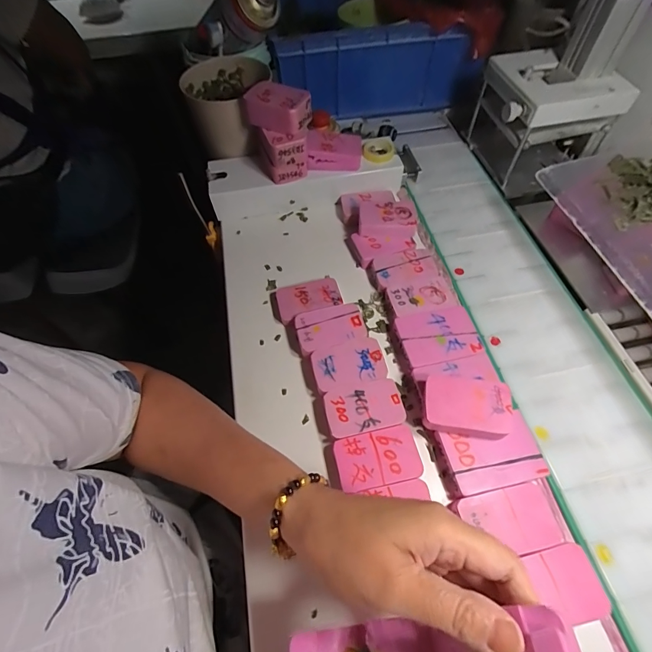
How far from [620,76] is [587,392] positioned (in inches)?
15.30

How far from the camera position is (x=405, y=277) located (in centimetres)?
41.3

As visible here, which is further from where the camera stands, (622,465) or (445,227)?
(445,227)

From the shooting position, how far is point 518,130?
46.0 centimetres

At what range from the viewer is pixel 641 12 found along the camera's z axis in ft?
1.294

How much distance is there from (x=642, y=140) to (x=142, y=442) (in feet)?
2.121

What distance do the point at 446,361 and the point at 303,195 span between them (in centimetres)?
28.7

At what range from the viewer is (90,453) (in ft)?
0.828

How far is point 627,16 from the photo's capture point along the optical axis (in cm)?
39.7

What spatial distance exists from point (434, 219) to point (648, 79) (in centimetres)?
27.6

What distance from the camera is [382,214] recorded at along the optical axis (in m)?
0.442

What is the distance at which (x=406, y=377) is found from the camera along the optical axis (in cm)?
36.6

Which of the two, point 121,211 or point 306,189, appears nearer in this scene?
point 306,189

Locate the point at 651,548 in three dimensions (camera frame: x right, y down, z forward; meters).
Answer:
(0.253, 0.172, 0.281)

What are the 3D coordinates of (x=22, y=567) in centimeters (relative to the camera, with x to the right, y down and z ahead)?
(-13.7, 11.0, 16.2)

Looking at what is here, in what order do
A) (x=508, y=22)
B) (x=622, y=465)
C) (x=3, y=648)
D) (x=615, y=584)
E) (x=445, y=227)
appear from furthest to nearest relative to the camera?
1. (x=508, y=22)
2. (x=445, y=227)
3. (x=622, y=465)
4. (x=615, y=584)
5. (x=3, y=648)

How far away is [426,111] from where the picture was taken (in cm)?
63.2

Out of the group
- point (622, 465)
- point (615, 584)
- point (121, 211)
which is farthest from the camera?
point (121, 211)

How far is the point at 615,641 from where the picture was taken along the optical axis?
0.852 feet

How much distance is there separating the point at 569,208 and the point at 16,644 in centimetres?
49.3

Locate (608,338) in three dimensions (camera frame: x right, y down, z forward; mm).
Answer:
(299, 13, 385)

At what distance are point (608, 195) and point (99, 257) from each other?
0.942 m

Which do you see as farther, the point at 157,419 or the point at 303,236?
the point at 303,236
